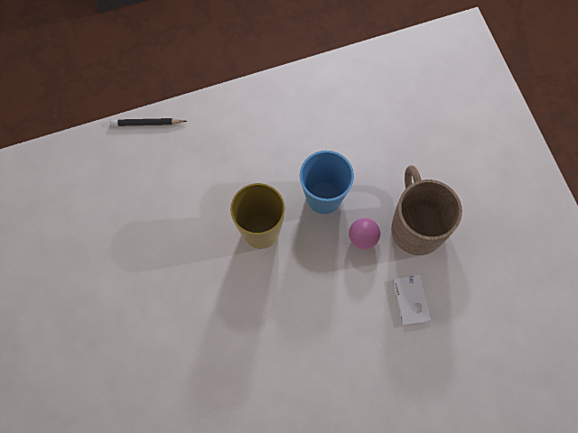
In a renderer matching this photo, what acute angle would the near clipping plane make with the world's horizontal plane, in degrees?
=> 18
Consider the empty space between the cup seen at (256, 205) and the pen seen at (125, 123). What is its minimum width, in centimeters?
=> 17
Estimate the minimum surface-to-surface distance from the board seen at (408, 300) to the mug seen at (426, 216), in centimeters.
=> 3
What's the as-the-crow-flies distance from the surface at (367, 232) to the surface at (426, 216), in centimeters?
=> 10
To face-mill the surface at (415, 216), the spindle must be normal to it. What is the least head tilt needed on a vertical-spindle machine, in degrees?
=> 0
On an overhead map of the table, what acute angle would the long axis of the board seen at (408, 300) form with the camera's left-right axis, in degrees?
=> 80
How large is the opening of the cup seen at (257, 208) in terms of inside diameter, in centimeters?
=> 6
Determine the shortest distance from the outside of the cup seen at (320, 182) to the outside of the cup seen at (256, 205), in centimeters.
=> 3
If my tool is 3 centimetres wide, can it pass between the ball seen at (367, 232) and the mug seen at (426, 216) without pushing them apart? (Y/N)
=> N
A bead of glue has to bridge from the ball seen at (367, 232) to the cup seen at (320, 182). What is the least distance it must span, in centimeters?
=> 3
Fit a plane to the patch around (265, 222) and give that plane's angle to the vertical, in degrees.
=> 89
